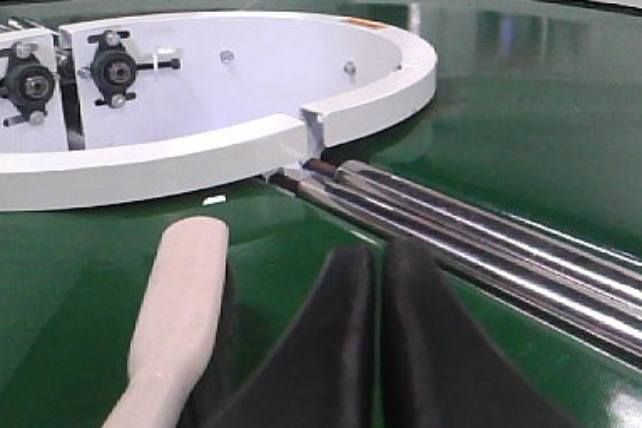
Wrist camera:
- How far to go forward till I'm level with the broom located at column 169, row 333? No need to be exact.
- Around 201 mm to go.
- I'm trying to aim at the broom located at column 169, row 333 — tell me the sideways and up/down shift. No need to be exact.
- Shift 87 mm to the left and 159 mm down.
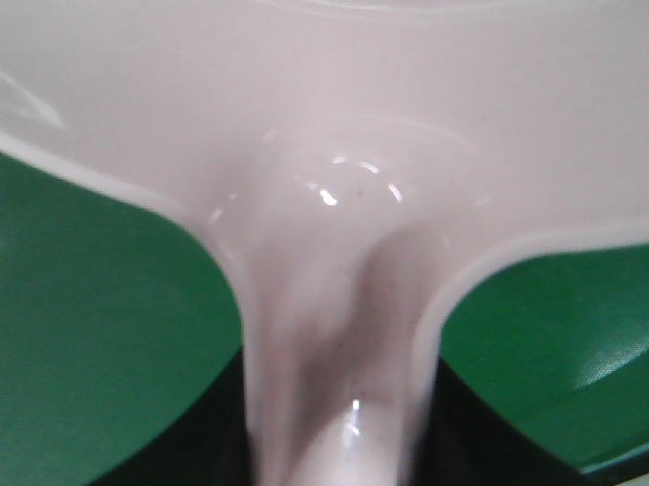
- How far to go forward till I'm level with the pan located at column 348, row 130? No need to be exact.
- Around 17 mm to go.
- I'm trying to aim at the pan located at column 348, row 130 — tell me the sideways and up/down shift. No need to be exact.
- Shift 4 mm to the right and 51 mm up.
